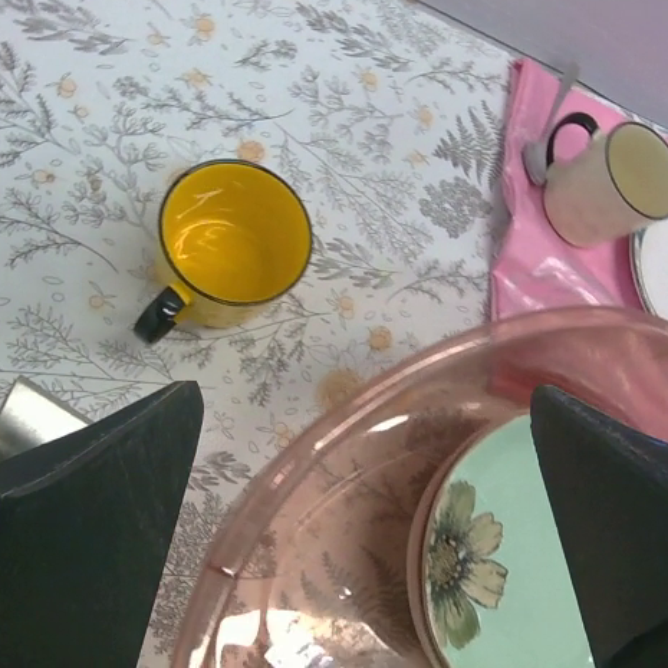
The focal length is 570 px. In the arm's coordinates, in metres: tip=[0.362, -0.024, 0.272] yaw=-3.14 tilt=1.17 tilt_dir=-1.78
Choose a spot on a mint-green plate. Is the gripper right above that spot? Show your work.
Mint-green plate: pixel (497, 592)
Where the gripper would land: (199, 437)
Gap right in the image ≈ 0.184 m
Gap up in the image ≈ -0.098 m
Image right, in the arm's axes = (cos(yaw), sin(yaw)) = (cos(-3.14), sin(-3.14)) = (-1.000, -0.002)
Image up, in the arm's axes = (-sin(yaw), cos(yaw)) = (0.002, -1.000)
Move = gap right * image right + gap up * image up = 0.184 * (-1.000, -0.002) + (-0.098) * (0.002, -1.000) = (-0.184, 0.098) m
Goal = tip + move = (0.362, -0.024) + (-0.184, 0.098) = (0.178, 0.074) m
Length of the move = sqrt((-0.184)^2 + 0.098^2) = 0.208 m
Lined up (within 0.02 m)? 0.208 >= 0.02, so no
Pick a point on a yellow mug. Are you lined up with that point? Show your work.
Yellow mug: pixel (234, 230)
Where the gripper would land: (199, 437)
Gap right in the image ≈ 0.010 m
Gap up in the image ≈ 0.141 m
Image right, in the arm's axes = (cos(yaw), sin(yaw)) = (cos(-3.14), sin(-3.14)) = (-1.000, -0.002)
Image up, in the arm's axes = (-sin(yaw), cos(yaw)) = (0.002, -1.000)
Move = gap right * image right + gap up * image up = 0.010 * (-1.000, -0.002) + 0.141 * (0.002, -1.000) = (-0.010, -0.141) m
Goal = tip + move = (0.362, -0.024) + (-0.010, -0.141) = (0.352, -0.165) m
Length of the move = sqrt((-0.010)^2 + (-0.141)^2) = 0.141 m
Lined up (within 0.02 m)? 0.141 >= 0.02, so no
